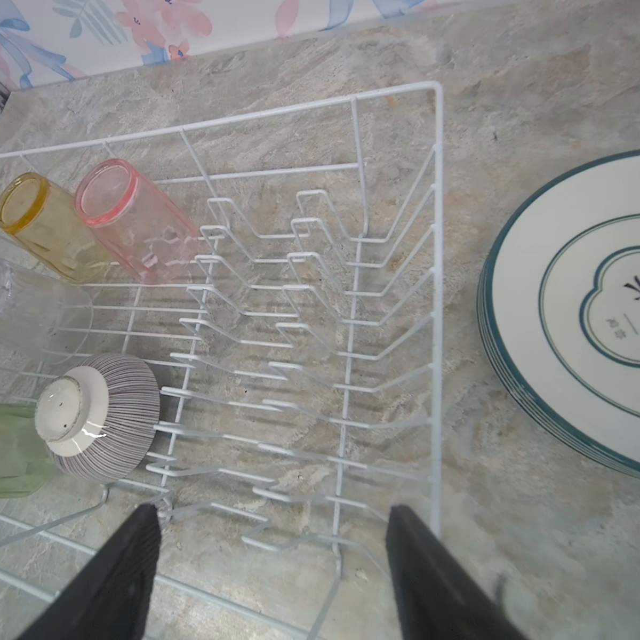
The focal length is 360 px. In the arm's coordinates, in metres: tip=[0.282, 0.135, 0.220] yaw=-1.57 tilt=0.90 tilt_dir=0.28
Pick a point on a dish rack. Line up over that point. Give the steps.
Dish rack: at (286, 343)
Spot straight below the gripper: (355, 492)
Gap right in the picture ≈ -0.053 m
Gap up in the picture ≈ 0.119 m
Picture right, in the arm's axes = (cos(yaw), sin(yaw)) = (cos(-1.57), sin(-1.57)) = (0.001, -1.000)
Picture up, in the arm's axes = (-sin(yaw), cos(yaw)) = (1.000, 0.001)
Move = gap right * picture right + gap up * picture up = -0.053 * (0.001, -1.000) + 0.119 * (1.000, 0.001) = (0.119, 0.053) m
New position = tip + move = (0.282, 0.135) + (0.119, 0.053) = (0.401, 0.188) m
Distance to move = sqrt(0.119^2 + 0.053^2) = 0.130 m
Already lined up (within 0.02 m)? 0.130 >= 0.02, so no
